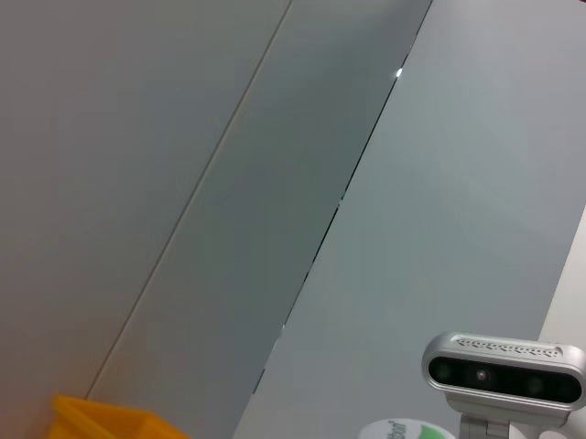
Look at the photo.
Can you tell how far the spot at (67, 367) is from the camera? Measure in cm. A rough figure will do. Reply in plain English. The estimated depth of the spot at (67, 367) from the camera is 55 cm.
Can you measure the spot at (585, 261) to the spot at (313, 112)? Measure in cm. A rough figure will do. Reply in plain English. The estimated distance from the spot at (313, 112) to the spot at (585, 261) is 196 cm.
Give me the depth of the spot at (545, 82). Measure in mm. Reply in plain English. Measured from the camera, the spot at (545, 82) is 1027 mm away.
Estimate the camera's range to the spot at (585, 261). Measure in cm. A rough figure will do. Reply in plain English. The depth of the spot at (585, 261) is 235 cm.
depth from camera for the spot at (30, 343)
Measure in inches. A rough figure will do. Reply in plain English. The spot at (30, 343) is at a depth of 20 in.
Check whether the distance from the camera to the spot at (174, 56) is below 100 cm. yep
